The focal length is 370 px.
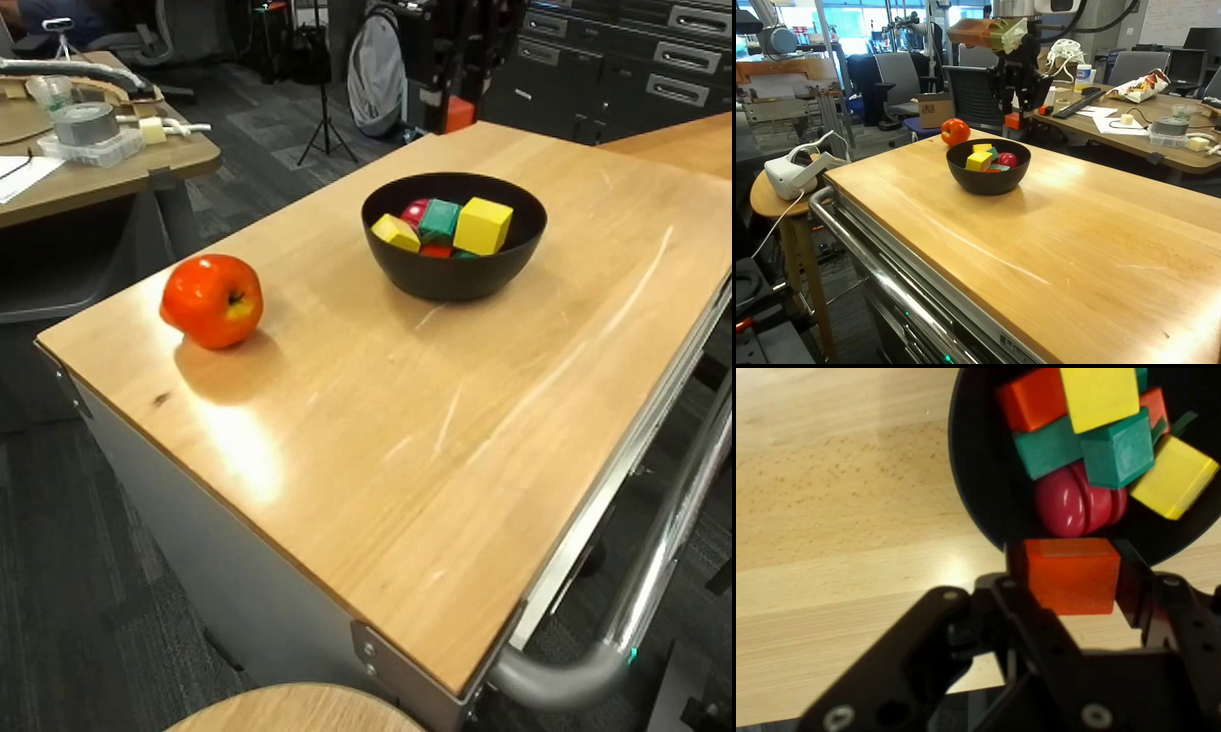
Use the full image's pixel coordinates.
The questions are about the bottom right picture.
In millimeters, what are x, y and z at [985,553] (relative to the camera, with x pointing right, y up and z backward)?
(6, -2, -296)

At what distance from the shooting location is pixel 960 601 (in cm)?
11.4

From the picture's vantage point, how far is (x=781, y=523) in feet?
0.94

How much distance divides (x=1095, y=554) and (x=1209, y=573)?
0.22 metres

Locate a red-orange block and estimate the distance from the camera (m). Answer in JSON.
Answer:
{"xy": [1075, 588], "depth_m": 0.147}

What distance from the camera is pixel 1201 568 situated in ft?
0.99

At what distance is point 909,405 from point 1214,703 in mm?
236

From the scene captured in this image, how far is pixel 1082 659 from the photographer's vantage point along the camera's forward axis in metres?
0.08

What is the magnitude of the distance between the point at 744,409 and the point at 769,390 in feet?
0.07

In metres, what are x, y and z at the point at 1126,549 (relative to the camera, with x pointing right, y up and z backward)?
(0.063, 0.000, -0.152)

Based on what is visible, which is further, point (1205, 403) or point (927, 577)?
point (927, 577)

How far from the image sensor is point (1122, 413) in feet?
0.58

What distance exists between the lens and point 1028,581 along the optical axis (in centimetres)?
14.7

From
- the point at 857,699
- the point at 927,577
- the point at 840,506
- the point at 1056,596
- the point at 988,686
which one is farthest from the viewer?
the point at 988,686

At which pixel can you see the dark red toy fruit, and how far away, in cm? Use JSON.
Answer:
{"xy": [1064, 503], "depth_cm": 22.5}

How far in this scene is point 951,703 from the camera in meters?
1.58

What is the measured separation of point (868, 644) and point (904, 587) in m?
0.07

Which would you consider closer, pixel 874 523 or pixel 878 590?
pixel 874 523

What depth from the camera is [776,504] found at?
0.28 meters
